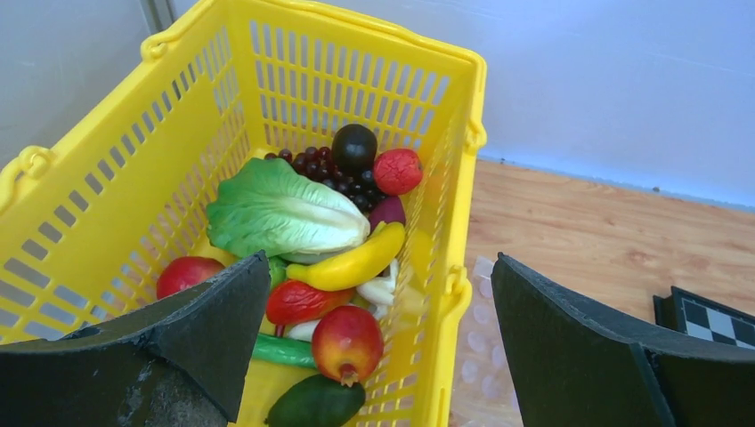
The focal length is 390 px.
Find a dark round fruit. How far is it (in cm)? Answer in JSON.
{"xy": [354, 141], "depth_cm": 50.8}
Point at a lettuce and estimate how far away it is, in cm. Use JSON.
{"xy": [276, 213], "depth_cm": 40.8}
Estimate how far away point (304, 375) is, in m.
0.43
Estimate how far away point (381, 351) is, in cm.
38.0
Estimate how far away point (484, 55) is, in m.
0.55
